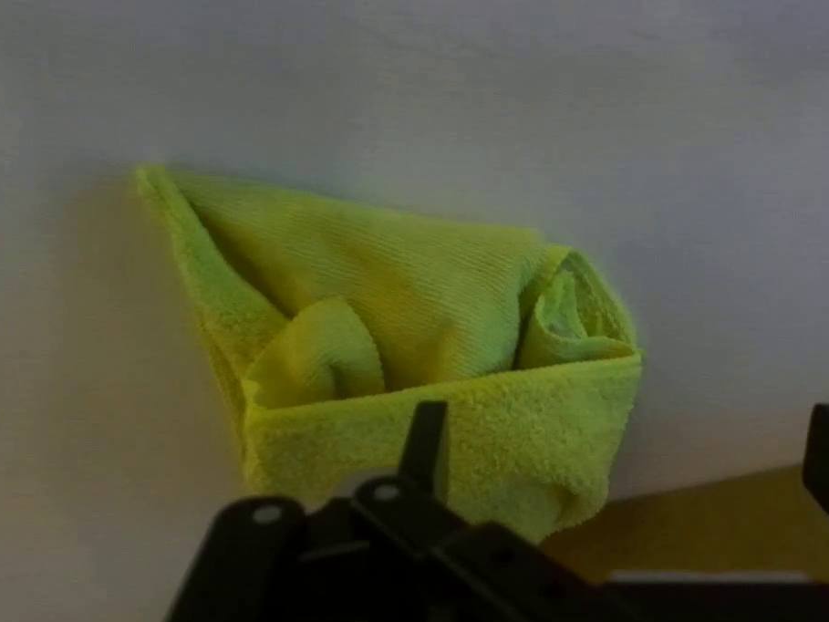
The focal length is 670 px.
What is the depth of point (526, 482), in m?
0.230
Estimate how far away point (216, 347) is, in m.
0.267
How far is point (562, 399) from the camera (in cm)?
22.4
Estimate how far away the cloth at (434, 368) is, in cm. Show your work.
True span: about 16.2 cm
Edge pixels: (198, 326), (633, 404)
Span in the image = sqrt((633 - 198)^2 + (404 - 326)^2) = 442 px
Depth = focal length * true span / span in the image = 670 * 16.2 / 442 = 24.6 cm
